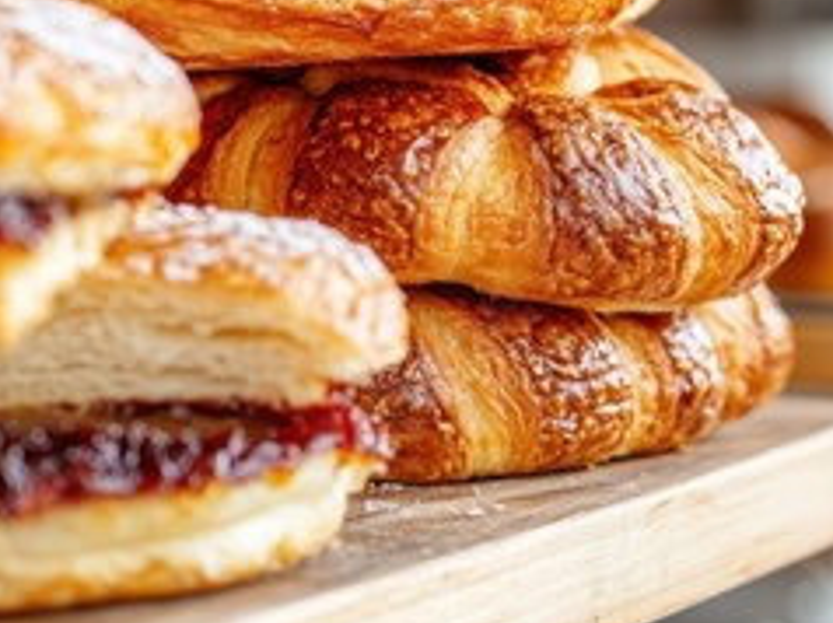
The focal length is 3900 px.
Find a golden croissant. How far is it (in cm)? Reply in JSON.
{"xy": [512, 173], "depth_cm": 80.7}
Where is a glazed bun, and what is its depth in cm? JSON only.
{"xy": [201, 320], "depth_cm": 67.7}
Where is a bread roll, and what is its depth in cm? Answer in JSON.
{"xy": [33, 547], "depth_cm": 65.6}
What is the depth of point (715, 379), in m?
0.854
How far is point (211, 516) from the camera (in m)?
0.673
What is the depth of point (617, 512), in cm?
77.1
